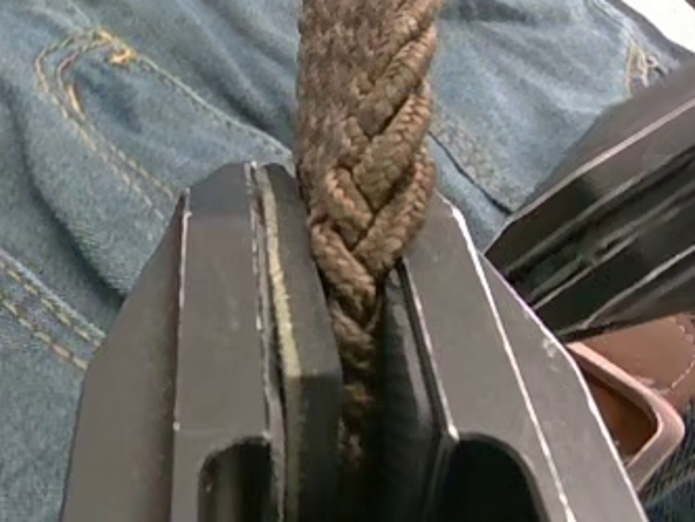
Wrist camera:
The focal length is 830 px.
The depth of the braided belt at <378, 65> is seven centimetres.
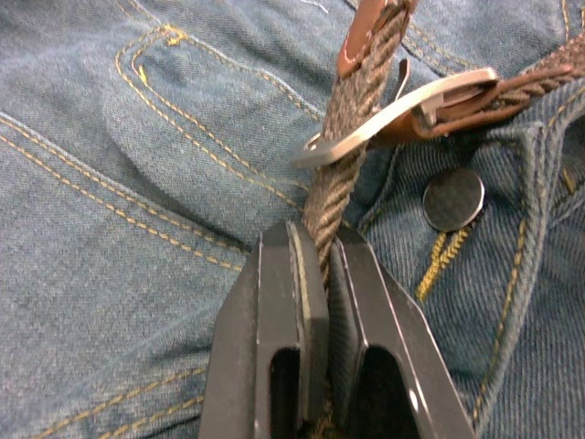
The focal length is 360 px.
The depth of the surface at <66, 285> is eleven centimetres.
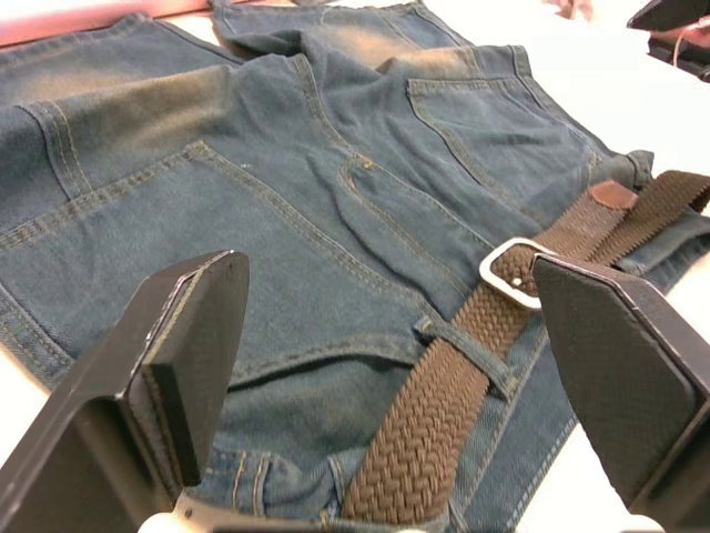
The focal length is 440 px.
The depth of the buckle at <514, 271> is twenty-six centimetres.
